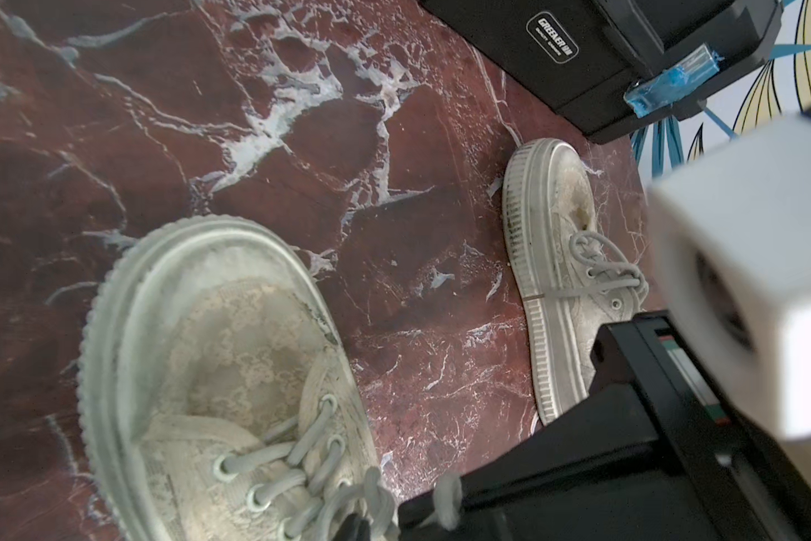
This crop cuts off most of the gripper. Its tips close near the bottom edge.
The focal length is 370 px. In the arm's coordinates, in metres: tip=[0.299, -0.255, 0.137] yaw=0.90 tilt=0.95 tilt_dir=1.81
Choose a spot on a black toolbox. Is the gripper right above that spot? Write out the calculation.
Black toolbox: at (580, 39)
Spot straight below the gripper: (322, 488)
Gap right in the picture ≈ 0.203 m
Gap up in the picture ≈ 0.317 m
Picture right, in the arm's axes = (cos(yaw), sin(yaw)) = (cos(0.90), sin(0.90)) = (0.622, 0.783)
Picture up, in the arm's axes = (-sin(yaw), cos(yaw)) = (-0.783, 0.622)
Move = gap right × picture right + gap up × picture up = 0.203 × (0.622, 0.783) + 0.317 × (-0.783, 0.622) = (-0.122, 0.356) m
Goal = tip + move = (0.299, -0.255) + (-0.122, 0.356) = (0.177, 0.101) m
Distance to move = √((-0.122)² + 0.356²) = 0.376 m
Lined up (within 0.02 m)? 0.376 ≥ 0.02, so no
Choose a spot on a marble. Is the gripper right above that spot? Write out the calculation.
Marble: at (102, 111)
Spot straight below the gripper: (322, 488)
Gap right in the picture ≈ -0.086 m
Gap up in the picture ≈ 0.145 m
Picture right, in the arm's axes = (cos(yaw), sin(yaw)) = (cos(0.90), sin(0.90)) = (0.622, 0.783)
Picture up, in the arm's axes = (-sin(yaw), cos(yaw)) = (-0.783, 0.622)
Move = gap right × picture right + gap up × picture up = -0.086 × (0.622, 0.783) + 0.145 × (-0.783, 0.622) = (-0.167, 0.023) m
Goal = tip + move = (0.299, -0.255) + (-0.167, 0.023) = (0.132, -0.232) m
Distance to move = √((-0.167)² + 0.023²) = 0.169 m
Lined up (within 0.02 m)? 0.169 ≥ 0.02, so no
